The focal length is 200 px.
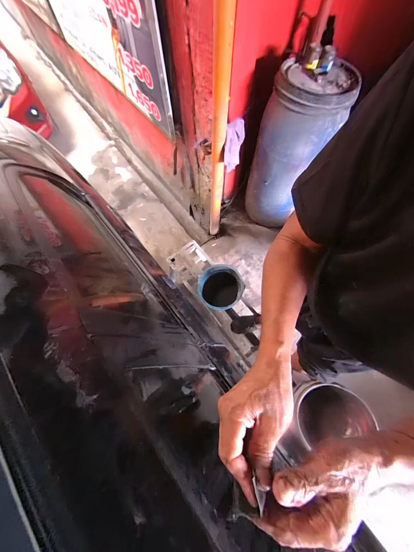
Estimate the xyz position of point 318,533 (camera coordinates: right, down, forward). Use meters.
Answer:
(0.103, 0.238, 0.182)

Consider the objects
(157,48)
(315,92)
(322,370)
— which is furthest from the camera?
(157,48)

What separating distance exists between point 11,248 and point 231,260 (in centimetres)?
151.1

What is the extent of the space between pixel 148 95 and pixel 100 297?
1.50m

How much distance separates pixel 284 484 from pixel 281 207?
163.1 centimetres

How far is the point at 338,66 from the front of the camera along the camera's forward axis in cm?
110.5

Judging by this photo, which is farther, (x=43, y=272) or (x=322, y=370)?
(x=322, y=370)

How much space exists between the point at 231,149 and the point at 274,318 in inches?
51.12

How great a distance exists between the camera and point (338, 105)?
3.350ft

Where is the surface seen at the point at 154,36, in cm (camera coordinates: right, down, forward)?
(-28.5, -129.7, 114.2)

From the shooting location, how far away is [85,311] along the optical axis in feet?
1.12

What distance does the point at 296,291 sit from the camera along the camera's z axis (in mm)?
306

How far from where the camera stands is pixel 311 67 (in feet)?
3.54

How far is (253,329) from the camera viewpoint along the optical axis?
1219 mm

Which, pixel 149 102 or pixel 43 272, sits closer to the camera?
pixel 43 272

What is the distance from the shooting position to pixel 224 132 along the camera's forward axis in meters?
1.19

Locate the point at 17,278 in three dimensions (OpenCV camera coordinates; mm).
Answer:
(-287, 5, 306)

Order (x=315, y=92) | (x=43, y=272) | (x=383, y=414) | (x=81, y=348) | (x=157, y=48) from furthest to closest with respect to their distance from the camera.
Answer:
(x=157, y=48)
(x=315, y=92)
(x=383, y=414)
(x=43, y=272)
(x=81, y=348)

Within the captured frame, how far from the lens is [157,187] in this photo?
103.45 inches

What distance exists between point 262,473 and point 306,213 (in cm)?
31.5

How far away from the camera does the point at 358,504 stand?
0.19 metres

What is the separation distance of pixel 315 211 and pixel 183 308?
1.885 feet

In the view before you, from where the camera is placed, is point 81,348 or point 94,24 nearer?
point 81,348
